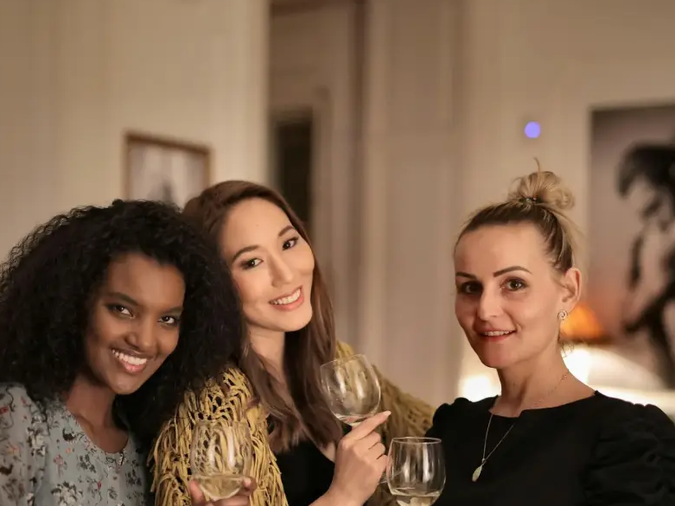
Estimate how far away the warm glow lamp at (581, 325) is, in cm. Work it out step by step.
Endpoints: (560, 331), (606, 331)
Physical size ≈ 24.6 cm
Size in pixels = 606 − 560 = 46 px
Focal length ≈ 1030 px
Distance = focal length × physical size ÷ size in pixels = 1030 × 24.6 ÷ 46 = 550.8 cm
